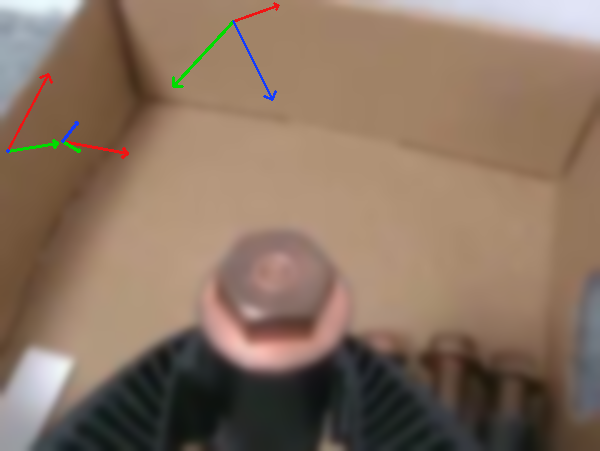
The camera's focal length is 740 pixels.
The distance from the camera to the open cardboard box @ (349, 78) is 0.287 meters.
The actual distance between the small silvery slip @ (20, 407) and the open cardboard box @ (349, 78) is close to 0.166 meters.
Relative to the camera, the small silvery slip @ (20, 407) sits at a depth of 0.244 meters.
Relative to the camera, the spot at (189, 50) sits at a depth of 0.296 meters.
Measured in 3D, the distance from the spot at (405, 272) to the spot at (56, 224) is 0.132 meters.
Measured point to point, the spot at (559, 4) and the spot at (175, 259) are 0.182 meters apart.
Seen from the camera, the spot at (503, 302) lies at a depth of 0.271 meters.
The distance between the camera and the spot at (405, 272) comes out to 0.277 meters.
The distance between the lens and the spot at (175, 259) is 0.278 meters.
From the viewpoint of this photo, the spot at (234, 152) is 0.308 meters away.
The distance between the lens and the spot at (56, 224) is 0.279 meters.
